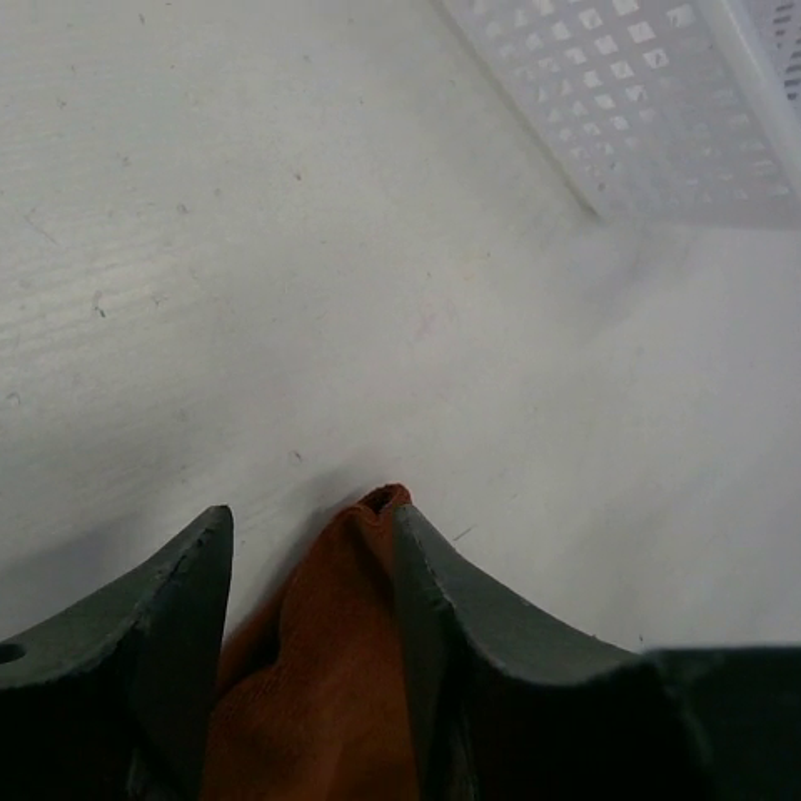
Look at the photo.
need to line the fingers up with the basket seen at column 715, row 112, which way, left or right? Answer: Confirmed: right.
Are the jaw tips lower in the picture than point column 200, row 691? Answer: No.
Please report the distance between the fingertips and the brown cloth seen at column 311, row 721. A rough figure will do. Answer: Around 10 centimetres, I'd say.
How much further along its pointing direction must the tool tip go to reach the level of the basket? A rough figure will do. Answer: Around 13 centimetres to go.
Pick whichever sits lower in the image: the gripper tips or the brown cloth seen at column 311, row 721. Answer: The brown cloth seen at column 311, row 721 is lower in the image.
